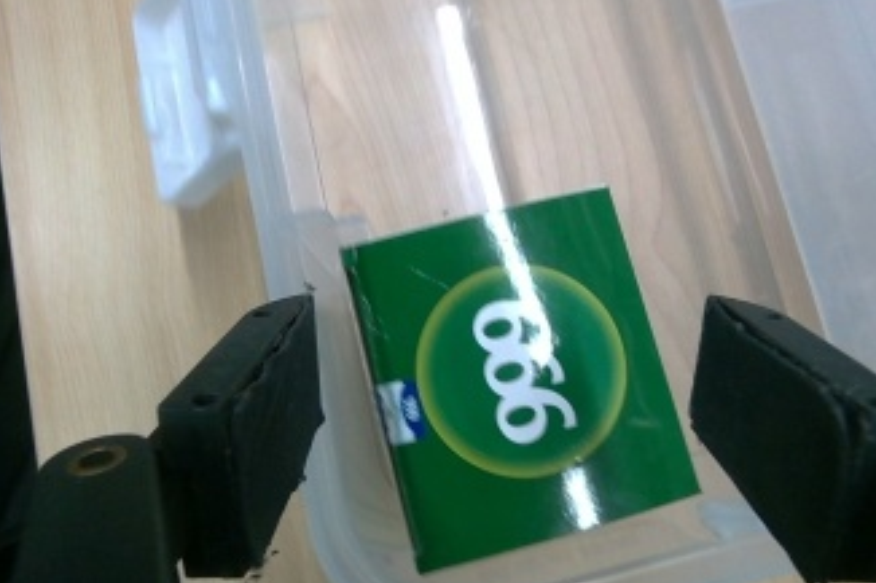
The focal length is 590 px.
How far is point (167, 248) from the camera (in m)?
0.23
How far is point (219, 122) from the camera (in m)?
0.14
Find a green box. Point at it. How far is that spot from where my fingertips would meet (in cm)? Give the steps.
Where the fingertips would meet: pixel (501, 329), depth ≈ 11.2 cm
Green box: pixel (533, 433), depth ≈ 14.8 cm
Forward = object depth − fingertip depth = 14.8 − 11.2 = 3.6 cm
Right of the fingertips ≈ 1.1 cm
Down from the fingertips ≈ 2.8 cm
Distance = √(forward² + right² + down²) = √(3.6² + 1.1² + 2.8²) = 4.7 cm
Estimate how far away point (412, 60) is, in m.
0.25
